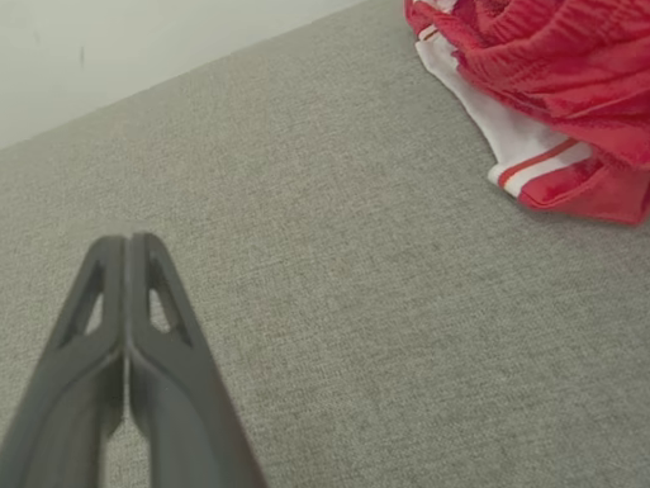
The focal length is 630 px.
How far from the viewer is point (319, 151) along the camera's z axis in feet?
0.98

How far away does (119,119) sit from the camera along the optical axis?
0.40 meters

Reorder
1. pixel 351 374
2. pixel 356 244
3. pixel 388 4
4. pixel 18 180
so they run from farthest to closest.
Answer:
pixel 388 4, pixel 18 180, pixel 356 244, pixel 351 374

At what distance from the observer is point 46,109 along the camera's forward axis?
59.3 cm

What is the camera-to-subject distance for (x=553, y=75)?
0.24 meters

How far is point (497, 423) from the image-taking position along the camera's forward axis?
19.1cm

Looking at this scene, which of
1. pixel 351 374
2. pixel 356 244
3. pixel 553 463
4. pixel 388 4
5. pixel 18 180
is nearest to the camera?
pixel 553 463

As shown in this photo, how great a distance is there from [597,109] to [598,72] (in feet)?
0.04

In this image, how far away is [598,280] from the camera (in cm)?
21.8

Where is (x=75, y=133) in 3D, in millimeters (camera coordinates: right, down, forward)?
(-171, -78, 408)

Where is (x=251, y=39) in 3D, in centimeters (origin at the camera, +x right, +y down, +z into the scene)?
(-6.9, -19.8, 60.4)

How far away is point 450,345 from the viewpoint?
0.21 meters

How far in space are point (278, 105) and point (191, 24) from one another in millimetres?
289

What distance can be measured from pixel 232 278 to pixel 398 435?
0.09m

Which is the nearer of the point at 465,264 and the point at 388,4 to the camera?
the point at 465,264

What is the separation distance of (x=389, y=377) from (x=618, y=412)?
0.193ft

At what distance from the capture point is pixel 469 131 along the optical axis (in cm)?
28.5

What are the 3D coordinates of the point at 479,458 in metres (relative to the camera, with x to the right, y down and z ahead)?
(0.040, 0.058, 0.185)

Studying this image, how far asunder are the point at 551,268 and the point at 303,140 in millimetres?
131

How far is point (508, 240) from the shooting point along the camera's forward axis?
23.6 centimetres

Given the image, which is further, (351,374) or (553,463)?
(351,374)

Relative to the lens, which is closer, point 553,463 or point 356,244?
point 553,463

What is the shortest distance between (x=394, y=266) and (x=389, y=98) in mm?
114
